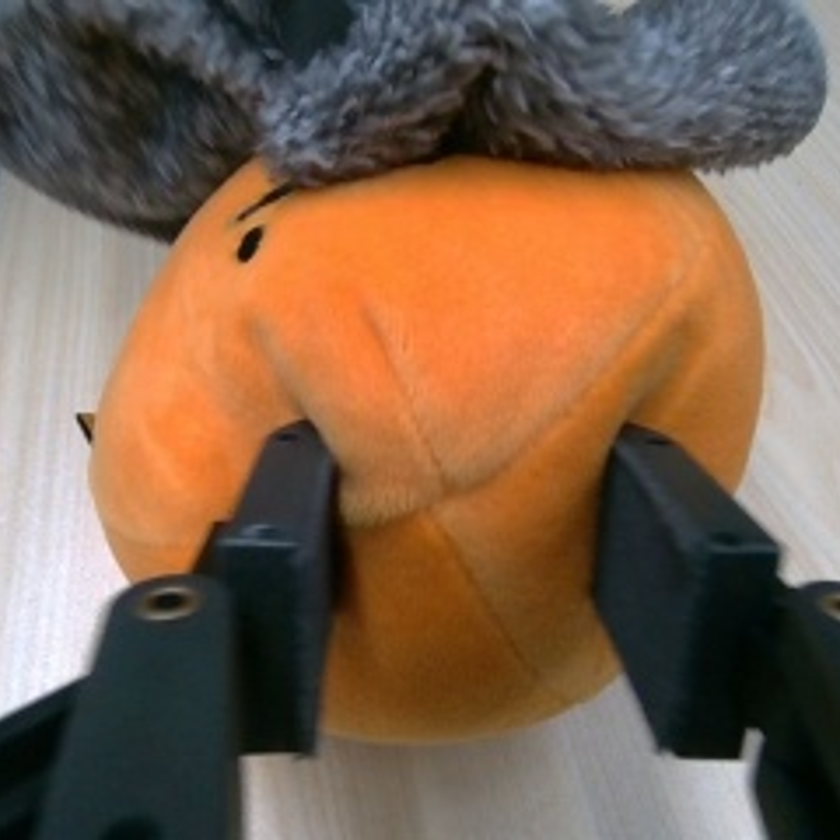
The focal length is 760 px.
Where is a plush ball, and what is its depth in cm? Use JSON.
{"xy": [463, 306], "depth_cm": 8.6}
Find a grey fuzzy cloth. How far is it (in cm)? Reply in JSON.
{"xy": [124, 96], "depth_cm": 12.5}
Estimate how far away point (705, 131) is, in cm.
11.3
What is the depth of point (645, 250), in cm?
10.5
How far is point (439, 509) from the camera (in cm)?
8.5
